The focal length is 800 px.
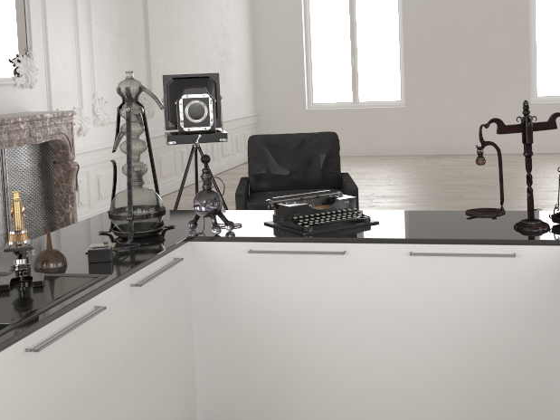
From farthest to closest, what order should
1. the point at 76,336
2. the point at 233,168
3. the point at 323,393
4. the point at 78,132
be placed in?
the point at 233,168 > the point at 78,132 > the point at 323,393 > the point at 76,336

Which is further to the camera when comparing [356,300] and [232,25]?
[232,25]

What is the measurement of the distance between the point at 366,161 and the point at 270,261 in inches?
393

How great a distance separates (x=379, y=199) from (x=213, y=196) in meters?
6.18

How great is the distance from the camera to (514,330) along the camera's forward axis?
290 cm

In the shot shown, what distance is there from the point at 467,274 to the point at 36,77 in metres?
5.53

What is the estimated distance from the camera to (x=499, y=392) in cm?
295

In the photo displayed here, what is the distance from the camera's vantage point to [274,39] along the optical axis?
45.5 feet

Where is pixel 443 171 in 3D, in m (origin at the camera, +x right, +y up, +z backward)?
(2.33, 0.55, -11.32)

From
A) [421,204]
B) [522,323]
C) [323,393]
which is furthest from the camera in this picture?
[421,204]

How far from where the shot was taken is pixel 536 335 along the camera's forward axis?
2.88 m

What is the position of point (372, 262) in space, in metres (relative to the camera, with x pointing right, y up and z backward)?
(0.34, -0.19, -2.99)

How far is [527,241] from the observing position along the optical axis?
2830mm

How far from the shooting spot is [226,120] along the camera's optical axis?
12.4 metres

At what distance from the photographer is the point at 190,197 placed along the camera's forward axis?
9.96 m

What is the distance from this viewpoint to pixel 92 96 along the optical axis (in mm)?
8384

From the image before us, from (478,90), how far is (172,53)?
17.8 feet

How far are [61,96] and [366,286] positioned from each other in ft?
18.3

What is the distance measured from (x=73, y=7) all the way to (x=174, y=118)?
1955mm

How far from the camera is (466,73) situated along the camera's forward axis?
13127 mm

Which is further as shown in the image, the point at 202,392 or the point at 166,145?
the point at 166,145

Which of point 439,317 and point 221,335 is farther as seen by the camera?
point 221,335

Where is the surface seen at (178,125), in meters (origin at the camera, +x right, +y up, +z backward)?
(-0.85, 0.71, -6.71)
